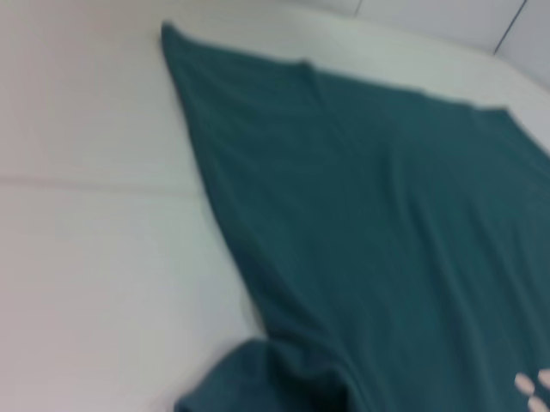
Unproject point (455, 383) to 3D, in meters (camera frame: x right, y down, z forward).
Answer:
(0.109, 0.102, 0.309)

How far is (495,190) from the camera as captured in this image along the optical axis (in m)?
0.563

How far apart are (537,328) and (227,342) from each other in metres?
0.244

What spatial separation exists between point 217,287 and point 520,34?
1.065 meters

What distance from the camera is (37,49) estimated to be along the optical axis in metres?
0.462

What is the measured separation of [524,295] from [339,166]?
185mm

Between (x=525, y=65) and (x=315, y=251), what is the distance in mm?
953

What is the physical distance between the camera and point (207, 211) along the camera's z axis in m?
0.363

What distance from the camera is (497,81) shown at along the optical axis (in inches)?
38.16

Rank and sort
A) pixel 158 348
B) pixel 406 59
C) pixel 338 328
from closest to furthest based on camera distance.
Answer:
pixel 158 348
pixel 338 328
pixel 406 59

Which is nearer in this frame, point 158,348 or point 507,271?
point 158,348

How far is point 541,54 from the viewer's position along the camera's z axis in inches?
42.21

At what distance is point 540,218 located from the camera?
21.45 inches

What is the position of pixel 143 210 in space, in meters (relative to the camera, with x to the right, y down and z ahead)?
(-0.082, 0.001, 0.340)

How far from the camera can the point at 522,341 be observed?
0.367 meters

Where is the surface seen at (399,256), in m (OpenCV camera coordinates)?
(0.099, 0.036, 0.399)

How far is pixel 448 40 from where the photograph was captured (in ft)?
3.591

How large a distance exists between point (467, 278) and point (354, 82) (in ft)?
1.162

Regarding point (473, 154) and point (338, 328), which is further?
point (473, 154)

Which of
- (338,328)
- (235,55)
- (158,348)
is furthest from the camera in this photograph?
(235,55)

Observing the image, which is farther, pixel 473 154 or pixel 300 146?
pixel 473 154

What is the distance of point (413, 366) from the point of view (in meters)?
0.310

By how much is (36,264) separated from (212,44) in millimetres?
416
